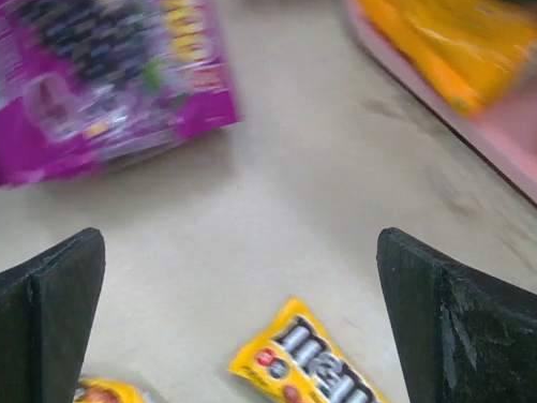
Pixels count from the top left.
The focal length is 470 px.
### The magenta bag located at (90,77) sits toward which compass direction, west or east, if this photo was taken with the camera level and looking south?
East

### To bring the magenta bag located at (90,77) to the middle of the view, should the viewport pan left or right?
Left

